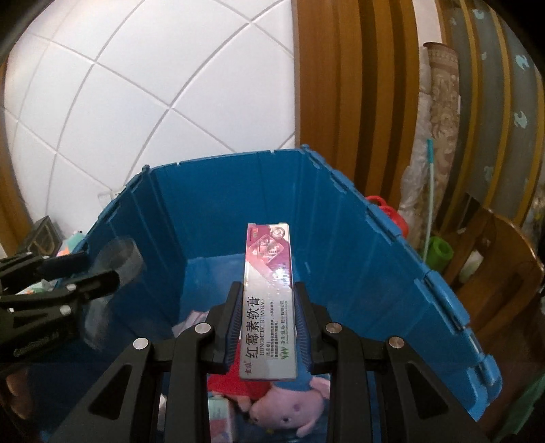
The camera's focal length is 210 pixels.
point <388, 301> depth	20cm
viewer distance to point <286, 368>	9cm
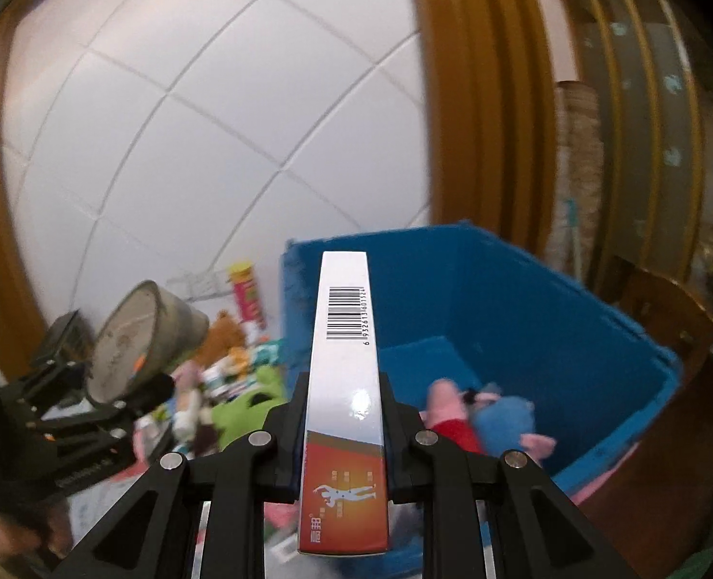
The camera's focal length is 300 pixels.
point <550, 347> depth	40cm
viewer distance to point <555, 444>	36cm
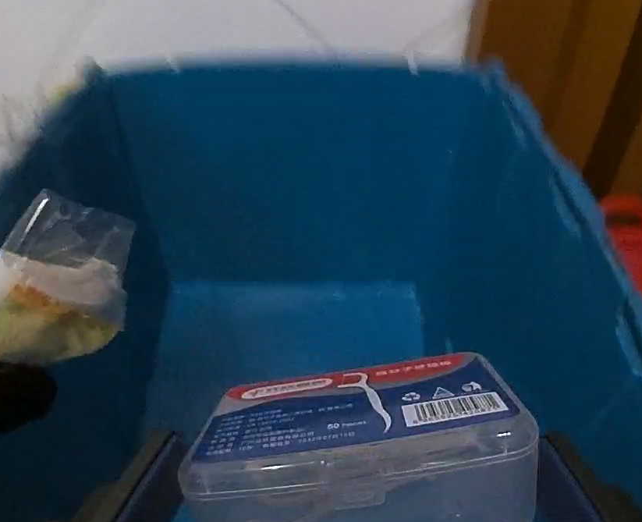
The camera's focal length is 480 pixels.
point <93, 35> depth	64cm
viewer distance to point <235, 371>	52cm
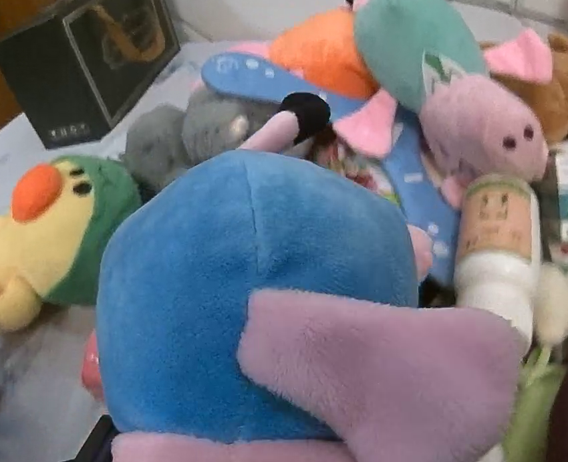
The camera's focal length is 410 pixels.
point <443, 208> depth	27cm
viewer distance to point <115, 279>	10cm
